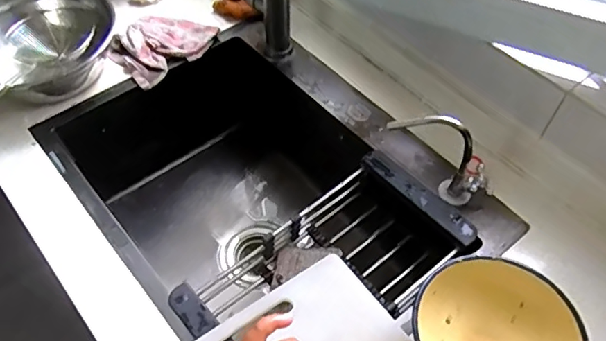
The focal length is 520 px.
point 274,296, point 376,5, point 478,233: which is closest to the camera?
point 274,296

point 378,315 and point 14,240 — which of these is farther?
point 14,240

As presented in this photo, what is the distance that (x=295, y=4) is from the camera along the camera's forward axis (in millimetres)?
925

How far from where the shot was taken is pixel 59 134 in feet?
2.396

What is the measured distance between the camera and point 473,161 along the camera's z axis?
2.295 feet

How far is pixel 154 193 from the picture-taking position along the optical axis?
88.6 cm

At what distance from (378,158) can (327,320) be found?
247mm

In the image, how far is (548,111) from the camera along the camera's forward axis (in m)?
0.668

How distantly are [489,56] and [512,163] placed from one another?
0.148m

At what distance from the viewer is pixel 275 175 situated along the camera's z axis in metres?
1.089

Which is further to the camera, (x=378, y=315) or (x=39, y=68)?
(x=39, y=68)

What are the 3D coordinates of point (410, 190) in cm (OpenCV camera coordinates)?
(14.3, 2.8, 70.2)

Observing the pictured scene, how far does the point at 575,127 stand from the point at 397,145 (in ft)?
0.718

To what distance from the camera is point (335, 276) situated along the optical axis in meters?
0.613

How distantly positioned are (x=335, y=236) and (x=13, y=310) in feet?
3.843

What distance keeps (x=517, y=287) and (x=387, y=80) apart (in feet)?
1.279

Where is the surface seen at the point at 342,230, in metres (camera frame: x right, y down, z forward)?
(0.055, 0.087, 0.745)

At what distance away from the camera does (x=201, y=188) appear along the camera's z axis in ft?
2.934

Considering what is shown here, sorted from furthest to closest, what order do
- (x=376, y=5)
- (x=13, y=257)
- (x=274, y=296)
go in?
1. (x=13, y=257)
2. (x=376, y=5)
3. (x=274, y=296)

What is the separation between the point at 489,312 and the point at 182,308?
1.119ft

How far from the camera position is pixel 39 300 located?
1.456 meters

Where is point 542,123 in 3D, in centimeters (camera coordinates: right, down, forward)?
(30.3, -5.8, 67.9)

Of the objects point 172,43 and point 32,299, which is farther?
point 32,299
